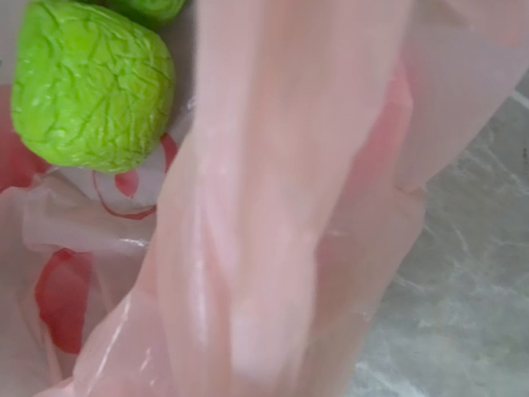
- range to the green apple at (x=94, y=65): 6 in
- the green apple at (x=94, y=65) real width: 2 in
